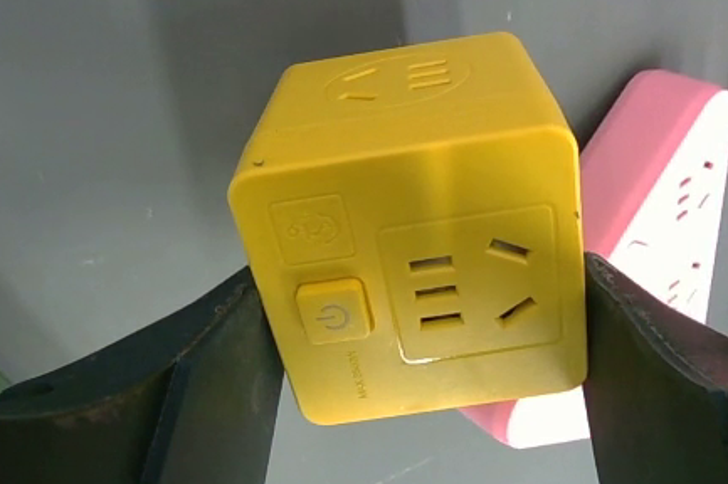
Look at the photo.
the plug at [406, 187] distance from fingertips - 44 millimeters
